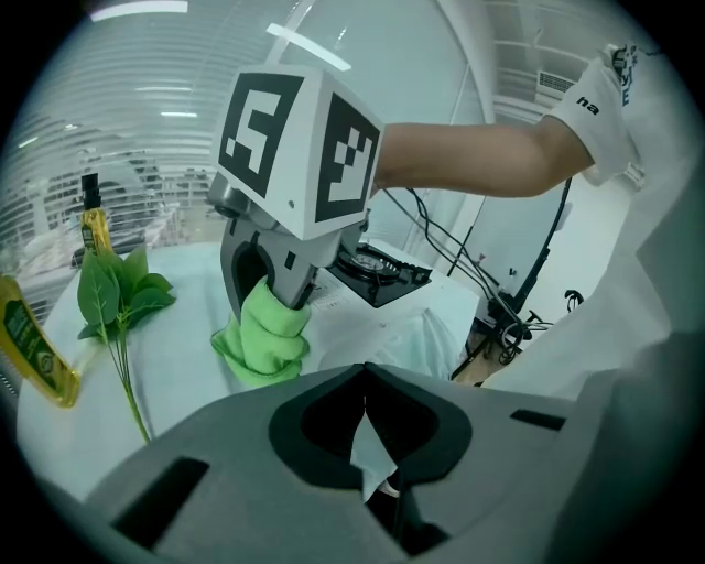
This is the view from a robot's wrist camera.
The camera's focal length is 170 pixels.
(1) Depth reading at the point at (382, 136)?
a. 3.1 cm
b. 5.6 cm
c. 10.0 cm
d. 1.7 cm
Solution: c
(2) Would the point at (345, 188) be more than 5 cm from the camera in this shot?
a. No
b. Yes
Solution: b
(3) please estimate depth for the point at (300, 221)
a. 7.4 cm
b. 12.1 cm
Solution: a
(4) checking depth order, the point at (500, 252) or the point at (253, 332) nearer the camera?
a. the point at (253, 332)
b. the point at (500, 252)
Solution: a
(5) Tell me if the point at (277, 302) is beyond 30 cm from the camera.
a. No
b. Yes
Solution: a
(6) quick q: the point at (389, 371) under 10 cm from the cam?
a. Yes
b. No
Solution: a
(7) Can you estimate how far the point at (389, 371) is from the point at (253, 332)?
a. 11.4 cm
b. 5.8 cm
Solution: a
